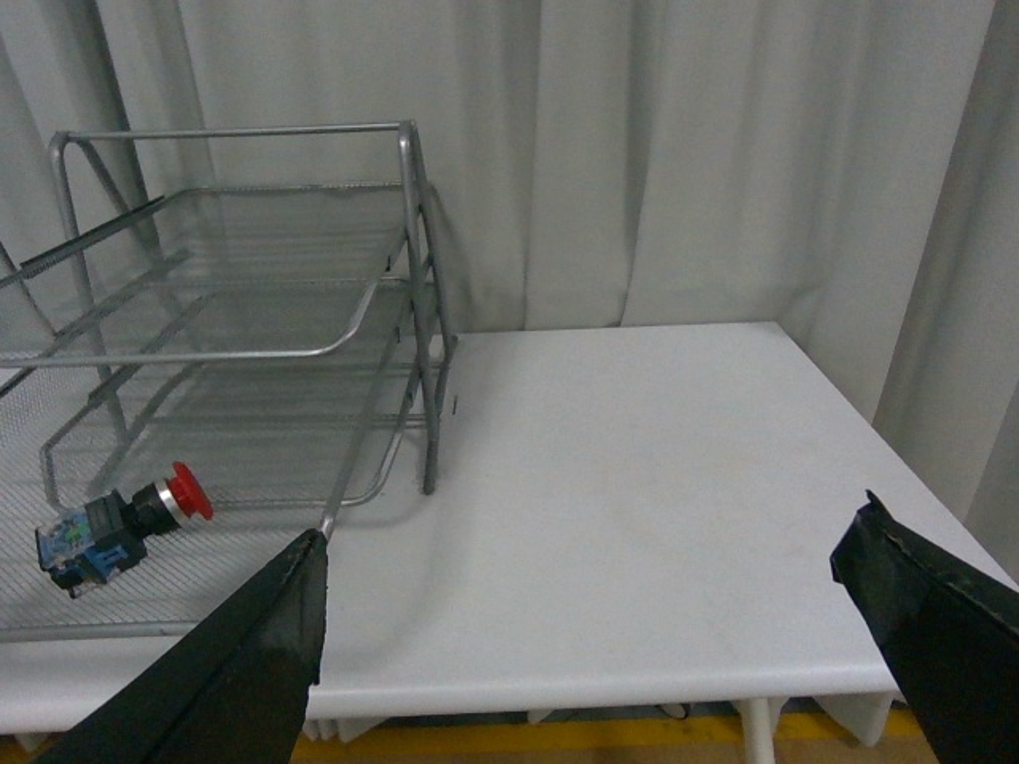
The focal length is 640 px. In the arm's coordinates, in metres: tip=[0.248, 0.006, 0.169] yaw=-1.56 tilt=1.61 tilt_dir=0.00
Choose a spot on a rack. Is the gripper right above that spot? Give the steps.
Rack: pixel (417, 239)
Going straight down, the gripper lands: below the picture
Error right in the picture ~ -0.082 m
Error up in the picture ~ 0.430 m
Picture right, in the arm's axes = (cos(yaw), sin(yaw)) = (cos(-1.56), sin(-1.56)) = (0.011, -1.000)
Picture up, in the arm's axes = (-sin(yaw), cos(yaw)) = (1.000, 0.011)
Move = error right * picture right + error up * picture up = -0.082 * (0.011, -1.000) + 0.430 * (1.000, 0.011) = (0.429, 0.087) m
Goal = tip + move = (0.248, 0.006) + (0.429, 0.087) = (0.677, 0.093) m
Distance to move = sqrt(0.429**2 + 0.087**2) = 0.438 m
Lined up (within 0.02 m)? 0.438 >= 0.02, so no
